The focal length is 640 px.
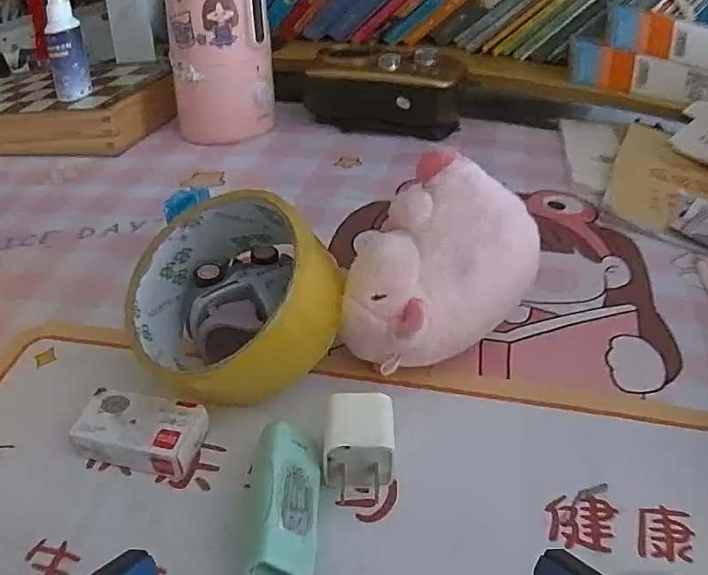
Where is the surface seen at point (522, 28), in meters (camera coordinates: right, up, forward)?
(0.169, 0.269, 0.613)

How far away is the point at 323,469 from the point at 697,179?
396mm

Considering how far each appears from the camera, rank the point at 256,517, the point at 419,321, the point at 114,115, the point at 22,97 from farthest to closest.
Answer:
1. the point at 22,97
2. the point at 114,115
3. the point at 419,321
4. the point at 256,517

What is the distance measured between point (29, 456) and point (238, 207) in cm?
14.7

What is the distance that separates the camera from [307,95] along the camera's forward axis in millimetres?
551

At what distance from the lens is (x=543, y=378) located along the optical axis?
30.1 cm

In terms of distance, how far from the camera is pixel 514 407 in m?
0.285

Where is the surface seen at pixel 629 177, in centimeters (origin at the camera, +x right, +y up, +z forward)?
(20.9, 9.1, 46.5)

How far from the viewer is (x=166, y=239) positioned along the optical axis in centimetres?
28.4

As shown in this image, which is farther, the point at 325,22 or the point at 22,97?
the point at 325,22

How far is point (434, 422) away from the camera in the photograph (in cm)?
27.8

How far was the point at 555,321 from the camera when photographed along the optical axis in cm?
33.6

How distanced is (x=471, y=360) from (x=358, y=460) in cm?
9.6

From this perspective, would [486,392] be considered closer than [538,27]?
Yes

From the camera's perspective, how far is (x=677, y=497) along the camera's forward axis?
0.239m

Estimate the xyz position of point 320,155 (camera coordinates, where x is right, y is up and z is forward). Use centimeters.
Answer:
(-2.6, 10.6, 51.3)

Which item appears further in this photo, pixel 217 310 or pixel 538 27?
pixel 538 27

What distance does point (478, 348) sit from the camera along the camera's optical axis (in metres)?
0.318

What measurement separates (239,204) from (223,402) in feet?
0.283

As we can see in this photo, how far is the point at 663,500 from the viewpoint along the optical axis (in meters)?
0.239

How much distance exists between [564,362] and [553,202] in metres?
0.175

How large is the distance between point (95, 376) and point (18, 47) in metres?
0.725

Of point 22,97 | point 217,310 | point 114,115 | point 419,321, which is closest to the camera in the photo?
point 419,321
